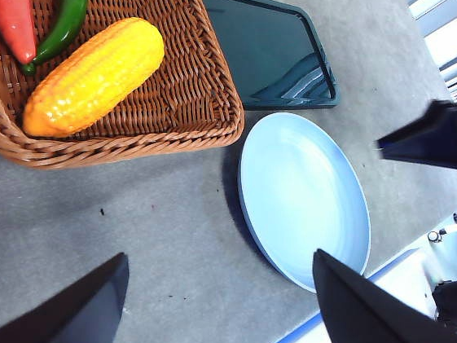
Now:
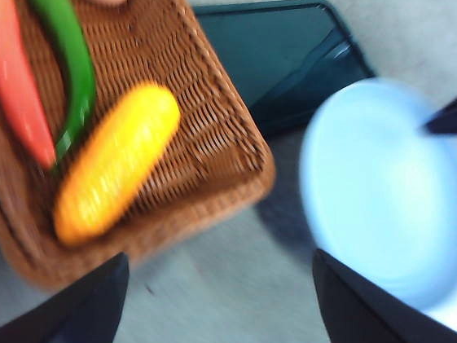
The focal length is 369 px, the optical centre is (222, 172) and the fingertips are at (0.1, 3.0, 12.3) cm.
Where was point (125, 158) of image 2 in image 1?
[108, 70]
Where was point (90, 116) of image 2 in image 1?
[74, 35]
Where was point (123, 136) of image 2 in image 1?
[109, 49]
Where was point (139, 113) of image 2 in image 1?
[128, 37]
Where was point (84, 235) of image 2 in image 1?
[54, 128]
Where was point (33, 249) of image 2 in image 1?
[7, 120]
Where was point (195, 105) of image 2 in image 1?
[179, 55]
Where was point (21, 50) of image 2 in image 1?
out of view
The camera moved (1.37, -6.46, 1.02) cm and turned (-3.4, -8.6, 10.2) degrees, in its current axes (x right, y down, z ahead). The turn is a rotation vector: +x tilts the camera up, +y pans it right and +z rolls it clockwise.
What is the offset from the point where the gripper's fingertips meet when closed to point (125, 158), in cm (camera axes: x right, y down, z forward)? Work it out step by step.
Match in image 1: (108, 70)
Lens distortion: small
With the camera's turn undone = (108, 70) rotated by (3.4, 8.6, -10.2) degrees = (147, 67)
Parallax in y = 67 - 158 = -91 px
Pixels from centre = 67 - 172 = -105 px
Depth = (focal length * move down - pixels from centre * move ahead) / parallax = (369 * (-6.46) - (-105) * 1.02) / (-91) = (-2383.74 - (-107.1)) / (-91) = -2276.64 / (-91) = 25.0 cm
Right of the camera = (x - centre x) * depth / focal length = (125 - 222) * 25.0 / 369 = -6.6 cm
Down from the camera = (y - centre y) * depth / focal length = (158 - 172) * 25.0 / 369 = -0.9 cm
From the fingertips = (right, down, depth) - fingertips = (-6.6, -0.9, 25.0) - (0.1, 3.0, 12.3) = (-6.7, -3.9, 12.7) cm
Would the fingertips close on that exact spot? no
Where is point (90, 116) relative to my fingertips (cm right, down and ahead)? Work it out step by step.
Match in image 1: (74, 35)
Lens distortion: small
With the camera's turn undone = (74, 35) rotated by (3.4, 8.6, -10.2) degrees = (110, 40)
Parallax in y = 40 - 116 = -76 px
Pixels from centre = 40 - 172 = -132 px
Depth = (focal length * move down - pixels from centre * move ahead) / parallax = (369 * (-6.46) - (-132) * 1.02) / (-76) = (-2383.74 - (-134.64)) / (-76) = -2249.1 / (-76) = 29.6 cm
Right of the camera = (x - centre x) * depth / focal length = (90 - 222) * 29.6 / 369 = -10.6 cm
Down from the camera = (y - centre y) * depth / focal length = (116 - 172) * 29.6 / 369 = -4.5 cm
From the fingertips = (right, down, depth) - fingertips = (-10.6, -4.5, 29.6) - (0.1, 3.0, 12.3) = (-10.7, -7.5, 17.3) cm
Would the fingertips close on that exact spot? no
